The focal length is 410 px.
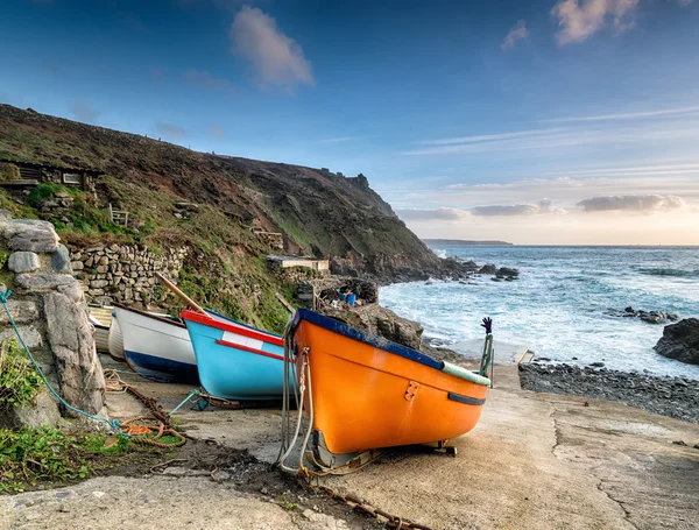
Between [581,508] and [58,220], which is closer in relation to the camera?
[581,508]

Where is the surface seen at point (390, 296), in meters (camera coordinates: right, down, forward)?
(3.83, 2.91, 38.09)

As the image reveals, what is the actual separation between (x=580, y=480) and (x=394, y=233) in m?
54.2

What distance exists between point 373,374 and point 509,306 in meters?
31.2

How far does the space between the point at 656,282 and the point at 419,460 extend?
55.2m

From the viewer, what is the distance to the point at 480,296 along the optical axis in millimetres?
38938

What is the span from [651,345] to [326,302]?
17.4m

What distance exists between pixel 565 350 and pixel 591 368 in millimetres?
3154

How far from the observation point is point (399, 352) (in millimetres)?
5004

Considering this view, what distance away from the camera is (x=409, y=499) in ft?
14.7

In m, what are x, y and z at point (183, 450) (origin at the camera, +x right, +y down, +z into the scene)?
(-2.07, 2.31, 5.12)

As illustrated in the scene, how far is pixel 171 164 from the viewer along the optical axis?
118ft

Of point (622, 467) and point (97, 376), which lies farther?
point (622, 467)

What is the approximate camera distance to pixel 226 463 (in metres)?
4.84

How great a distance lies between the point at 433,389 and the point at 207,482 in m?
2.92

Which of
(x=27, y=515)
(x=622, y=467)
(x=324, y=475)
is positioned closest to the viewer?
(x=27, y=515)

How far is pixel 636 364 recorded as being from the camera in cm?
1898

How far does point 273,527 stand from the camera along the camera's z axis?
358 centimetres

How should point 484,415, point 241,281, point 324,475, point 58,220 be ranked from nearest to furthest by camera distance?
point 324,475 → point 484,415 → point 58,220 → point 241,281

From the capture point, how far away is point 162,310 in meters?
13.4

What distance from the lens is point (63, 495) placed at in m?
3.61

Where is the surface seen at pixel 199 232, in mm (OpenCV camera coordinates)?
(-6860, -1495, 18844)

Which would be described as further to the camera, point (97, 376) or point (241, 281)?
point (241, 281)
